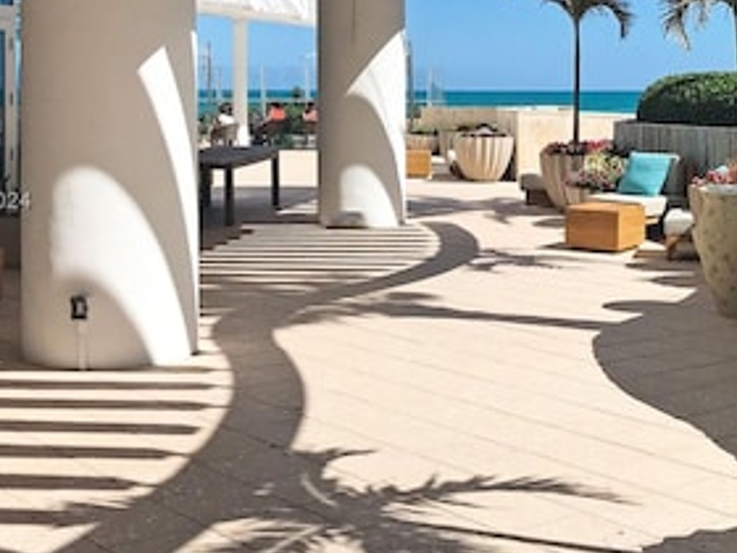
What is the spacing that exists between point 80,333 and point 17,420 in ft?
3.67

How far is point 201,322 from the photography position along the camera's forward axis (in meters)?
9.12

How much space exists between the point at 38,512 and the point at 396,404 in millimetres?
2051

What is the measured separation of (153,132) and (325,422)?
6.97ft

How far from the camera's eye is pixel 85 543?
15.6 ft

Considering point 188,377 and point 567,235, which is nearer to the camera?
point 188,377

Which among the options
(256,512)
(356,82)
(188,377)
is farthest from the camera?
(356,82)

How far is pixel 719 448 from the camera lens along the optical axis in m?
5.70

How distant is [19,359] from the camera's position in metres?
8.03

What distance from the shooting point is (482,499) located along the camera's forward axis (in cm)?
511

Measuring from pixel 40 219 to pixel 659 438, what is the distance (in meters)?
3.64

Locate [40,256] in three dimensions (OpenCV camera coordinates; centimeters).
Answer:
(-177, -12, 764)

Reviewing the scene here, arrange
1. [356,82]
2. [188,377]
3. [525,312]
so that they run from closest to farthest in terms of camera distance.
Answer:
1. [188,377]
2. [525,312]
3. [356,82]

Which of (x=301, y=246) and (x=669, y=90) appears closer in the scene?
(x=301, y=246)

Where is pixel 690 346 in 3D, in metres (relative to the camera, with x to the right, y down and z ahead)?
(1.94, 0.43, 8.00)

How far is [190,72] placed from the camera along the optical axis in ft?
25.9

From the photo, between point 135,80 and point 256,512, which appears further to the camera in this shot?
point 135,80

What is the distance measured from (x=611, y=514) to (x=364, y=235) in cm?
923

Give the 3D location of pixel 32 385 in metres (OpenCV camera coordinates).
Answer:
(-1.73, 0.56, 7.35)

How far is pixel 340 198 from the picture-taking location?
47.5ft

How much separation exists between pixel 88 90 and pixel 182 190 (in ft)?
2.54

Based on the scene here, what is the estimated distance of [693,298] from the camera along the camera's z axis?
977cm

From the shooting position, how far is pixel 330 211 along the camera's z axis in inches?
572
